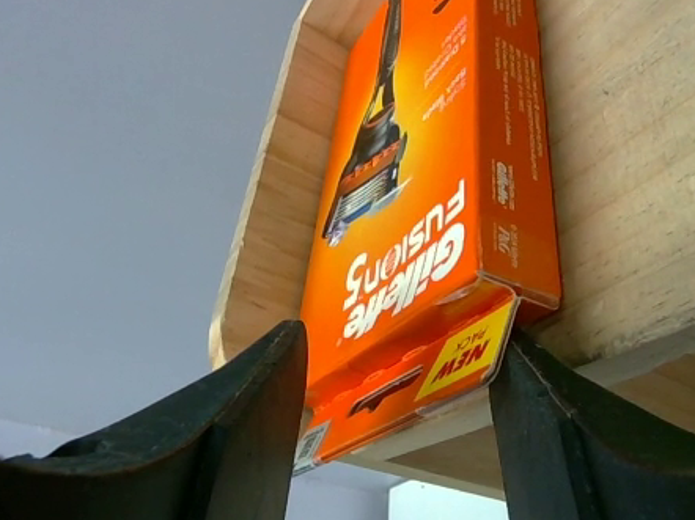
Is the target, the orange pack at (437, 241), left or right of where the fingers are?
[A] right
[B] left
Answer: A
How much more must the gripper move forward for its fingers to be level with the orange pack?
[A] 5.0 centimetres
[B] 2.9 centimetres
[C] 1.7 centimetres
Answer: C
